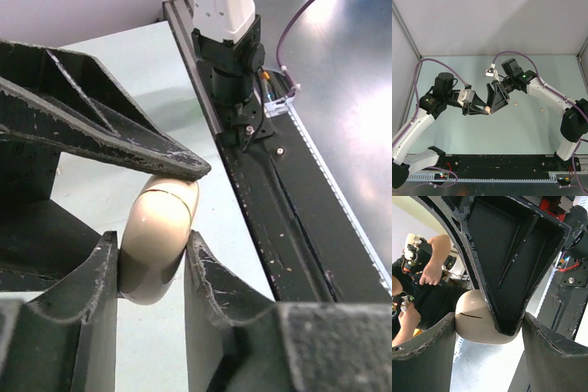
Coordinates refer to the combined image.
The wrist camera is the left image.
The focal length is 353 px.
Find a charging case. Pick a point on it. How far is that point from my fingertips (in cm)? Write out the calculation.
Where the fingertips would meet: at (156, 241), depth ≈ 14.9 cm
Charging case: at (158, 244), depth ≈ 11.4 cm
Ahead = object depth − fingertip depth = 11.4 − 14.9 = -3.5 cm
Right of the fingertips ≈ 0.1 cm
Down from the fingertips ≈ -0.3 cm
Straight-line distance = √(ahead² + right² + down²) = √((-3.5)² + 0.1² + (-0.3)²) = 3.5 cm
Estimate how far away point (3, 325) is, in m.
0.032
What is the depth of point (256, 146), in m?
0.518
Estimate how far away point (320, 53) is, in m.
0.603
